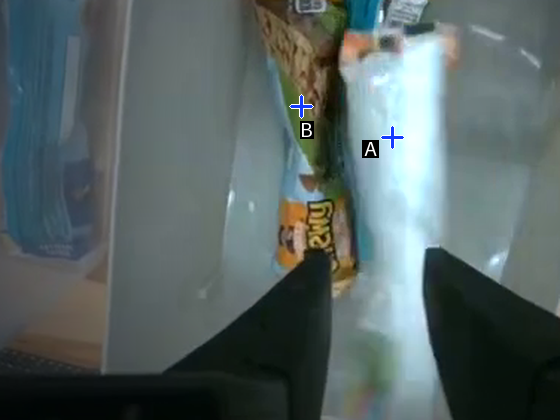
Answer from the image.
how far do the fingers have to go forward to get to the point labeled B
8.2cm
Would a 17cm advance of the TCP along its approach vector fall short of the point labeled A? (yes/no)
no
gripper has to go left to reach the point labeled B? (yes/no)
yes
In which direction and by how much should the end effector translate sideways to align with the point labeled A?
right by 0.7cm
